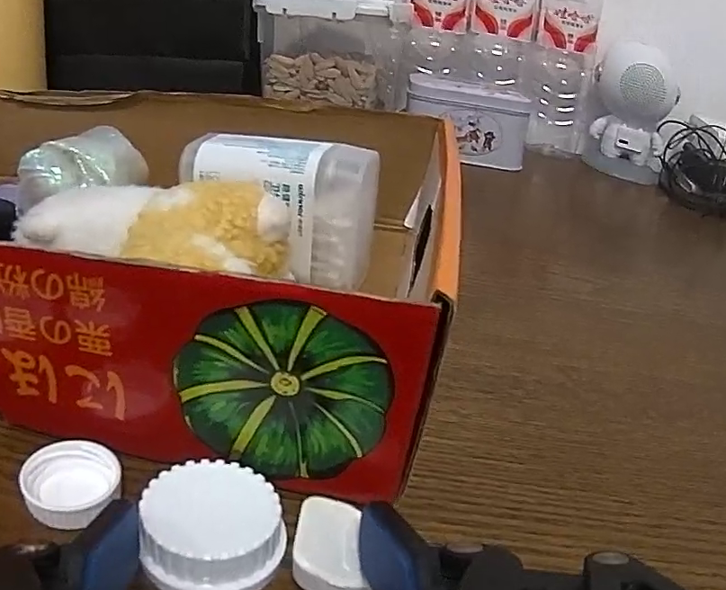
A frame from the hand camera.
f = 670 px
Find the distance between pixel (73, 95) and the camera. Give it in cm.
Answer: 37.4 cm
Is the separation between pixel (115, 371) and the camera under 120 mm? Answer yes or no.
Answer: no
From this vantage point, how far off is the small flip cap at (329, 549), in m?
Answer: 0.163 m
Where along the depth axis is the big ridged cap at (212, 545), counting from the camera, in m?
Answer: 0.151 m
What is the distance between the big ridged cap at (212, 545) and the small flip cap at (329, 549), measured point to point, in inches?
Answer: 1.2 in
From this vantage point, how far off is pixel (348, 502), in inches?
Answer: 7.5 in
